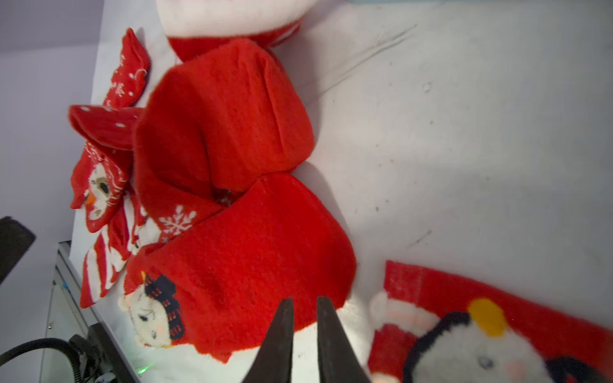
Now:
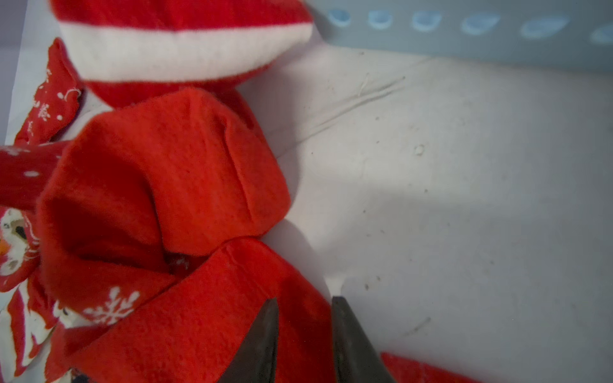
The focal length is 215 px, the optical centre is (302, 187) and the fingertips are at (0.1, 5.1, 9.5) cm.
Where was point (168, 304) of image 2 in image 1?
[217, 224]
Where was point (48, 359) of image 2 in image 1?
[125, 279]
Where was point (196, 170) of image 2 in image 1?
[241, 108]
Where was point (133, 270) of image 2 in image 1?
[192, 196]
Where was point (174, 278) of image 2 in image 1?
[221, 207]
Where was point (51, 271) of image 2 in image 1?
[139, 183]
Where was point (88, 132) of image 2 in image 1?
[165, 80]
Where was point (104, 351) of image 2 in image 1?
[172, 252]
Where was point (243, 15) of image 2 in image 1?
out of view
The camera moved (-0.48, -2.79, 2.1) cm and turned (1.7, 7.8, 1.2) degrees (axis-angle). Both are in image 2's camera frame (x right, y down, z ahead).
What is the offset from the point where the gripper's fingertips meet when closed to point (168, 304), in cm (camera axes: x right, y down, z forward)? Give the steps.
Same point in image 1: (217, 224)
Lens distortion: small
Corrected for the turn = (217, 224) rotated by (-1.7, -7.8, -1.2) degrees = (181, 236)
Shift in y = 236 − 304 = -68 px
Pixels from centre = 236 − 187 = 49 px
Depth = (focal length × move down − pixels from centre × move ahead) ÷ shift = (215 × (-2.79) − 49 × 2.1) ÷ (-68) = (-599.85 − 102.9) ÷ (-68) = -702.75 ÷ (-68) = 10.3 cm
Right of the camera ≈ -6.4 cm
Down from the camera ≈ 5.3 cm
Offset = (right, down, depth) − fingertips = (-6.4, 5.3, 10.3) − (0.1, 5.1, 9.5) = (-6.5, 0.2, 0.8) cm
Between the fingers? no
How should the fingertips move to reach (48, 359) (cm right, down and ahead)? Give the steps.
Same point in image 1: (125, 279)
Lens distortion: small
Corrected for the turn = (125, 279) rotated by (-1.7, -7.8, -1.2) degrees = (68, 305)
Shift in y = 305 − 359 = -54 px
Pixels from centre = 305 − 187 = 118 px
Depth = (focal length × move down − pixels from centre × move ahead) ÷ shift = (215 × (-2.79) − 118 × 2.1) ÷ (-54) = (-599.85 − 247.8) ÷ (-54) = -847.65 ÷ (-54) = 15.7 cm
Right of the camera ≈ -18.6 cm
Down from the camera ≈ 11.8 cm
Offset = (right, down, depth) − fingertips = (-18.6, 11.8, 15.7) − (0.1, 5.1, 9.5) = (-18.7, 6.7, 6.2) cm
Between the fingers? no
